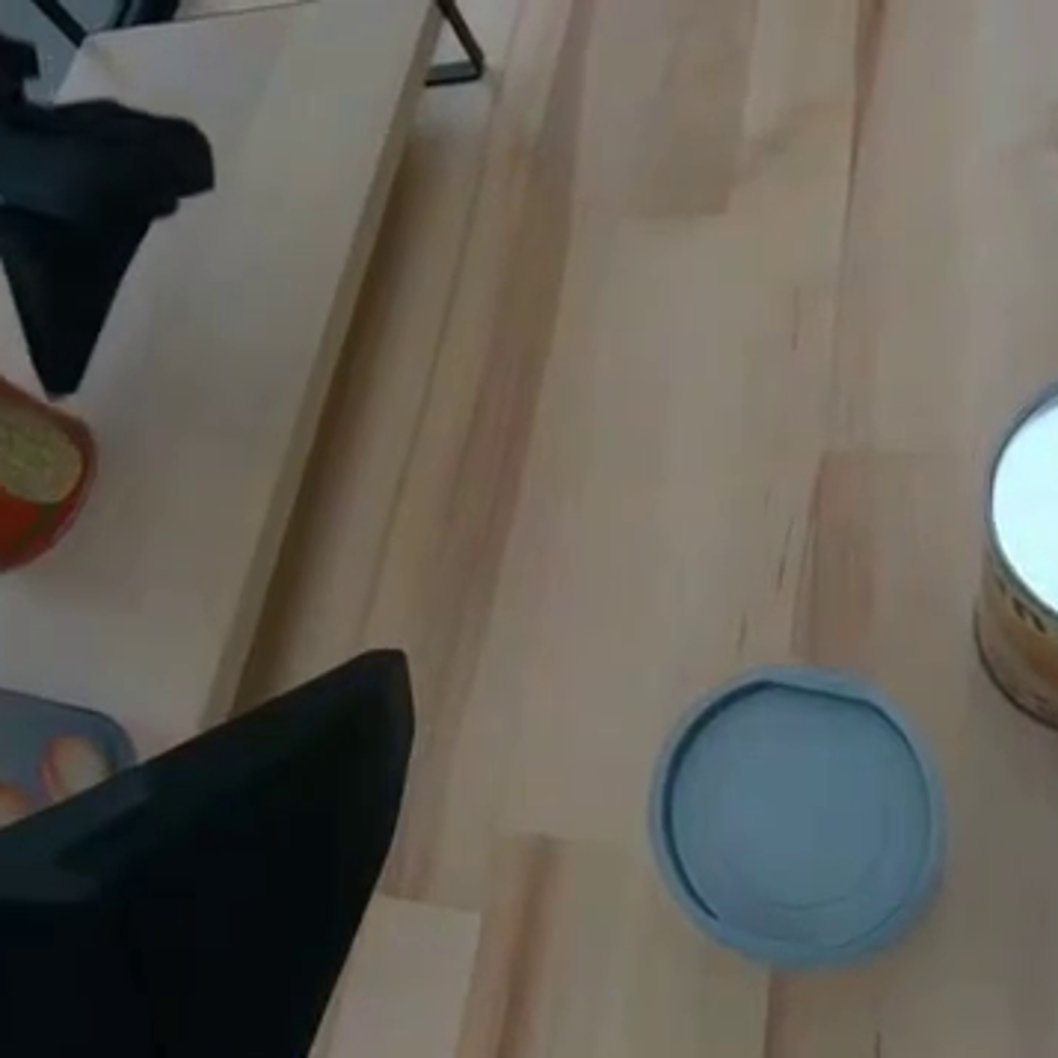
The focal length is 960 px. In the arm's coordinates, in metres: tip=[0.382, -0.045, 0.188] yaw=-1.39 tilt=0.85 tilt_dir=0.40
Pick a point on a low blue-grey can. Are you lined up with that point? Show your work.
Low blue-grey can: at (795, 816)
Spot straight below the gripper: (852, 866)
Offset right in the picture ~ -0.012 m
Offset up in the picture ~ 0.011 m
Picture right, in the arm's axes = (cos(yaw), sin(yaw)) = (cos(-1.39), sin(-1.39)) = (0.180, -0.984)
Picture up, in the arm's axes = (-sin(yaw), cos(yaw)) = (0.984, 0.180)
Move = offset right * picture right + offset up * picture up = -0.012 * (0.180, -0.984) + 0.011 * (0.984, 0.180) = (0.009, 0.014) m
New position = tip + move = (0.382, -0.045) + (0.009, 0.014) = (0.391, -0.031) m
Distance to move = sqrt(0.009**2 + 0.014**2) = 0.017 m
Lined up (within 0.02 m)? 0.017 < 0.02, so yes
